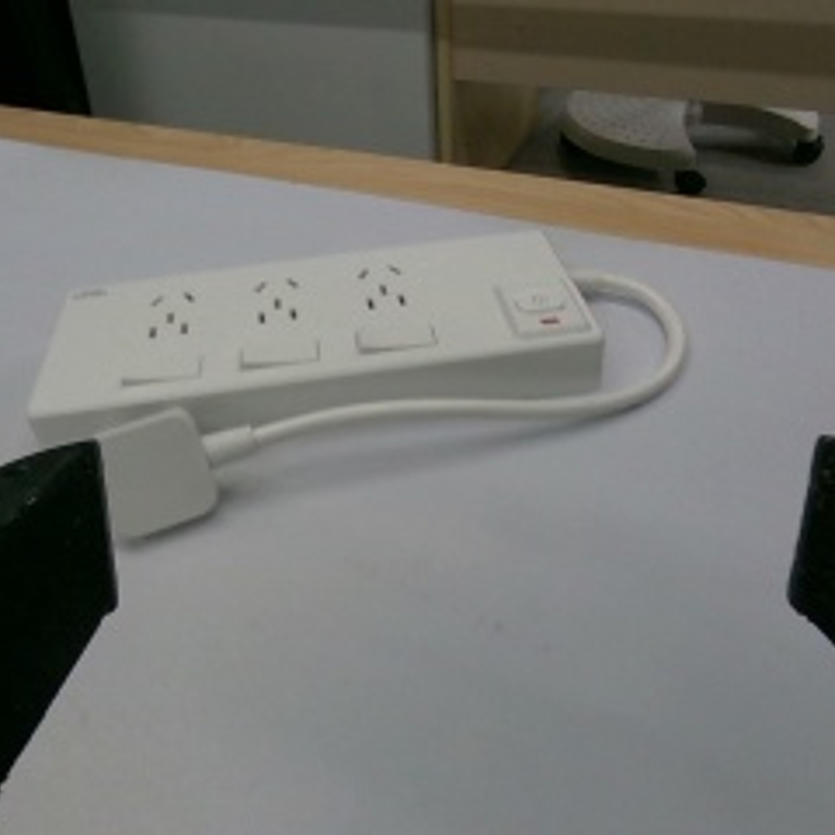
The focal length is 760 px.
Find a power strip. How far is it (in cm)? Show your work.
Position in the image: (433, 321)
Opposite edges: (48, 363), (585, 310)
Span in the image = sqrt((585 - 48)^2 + (363 - 310)^2) = 540 px
Actual span: about 20.7 cm
Distance from the camera = focal length * actual span / span in the image = 760 * 20.7 / 540 = 29.1 cm
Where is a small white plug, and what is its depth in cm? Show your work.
Position in the image: (158, 467)
Opposite edges: (135, 420), (169, 523)
Span in the image = sqrt((169 - 135)^2 + (523 - 420)^2) = 108 px
Actual span: about 3.6 cm
Distance from the camera = focal length * actual span / span in the image = 760 * 3.6 / 108 = 25.3 cm
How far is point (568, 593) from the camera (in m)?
0.225
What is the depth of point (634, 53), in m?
1.321
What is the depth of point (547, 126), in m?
2.000
